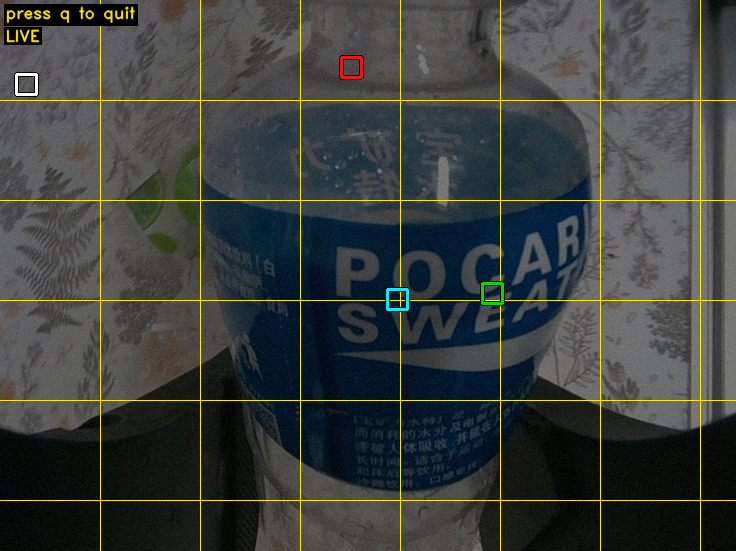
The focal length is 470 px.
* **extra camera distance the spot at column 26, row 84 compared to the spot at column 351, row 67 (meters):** 0.394
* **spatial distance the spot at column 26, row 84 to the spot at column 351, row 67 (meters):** 0.543
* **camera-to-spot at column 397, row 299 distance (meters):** 0.054
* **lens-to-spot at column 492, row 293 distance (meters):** 0.055
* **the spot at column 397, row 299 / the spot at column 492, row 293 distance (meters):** 0.011
